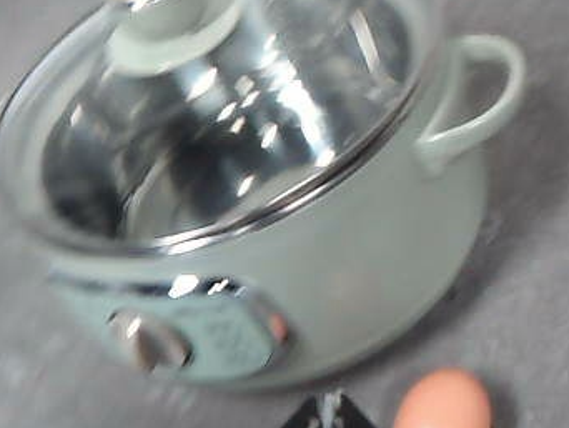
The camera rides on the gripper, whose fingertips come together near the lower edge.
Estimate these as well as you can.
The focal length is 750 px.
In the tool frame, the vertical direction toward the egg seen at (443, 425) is down.
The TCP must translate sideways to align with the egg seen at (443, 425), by 0.052 meters right.
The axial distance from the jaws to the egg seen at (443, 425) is 0.170 meters.
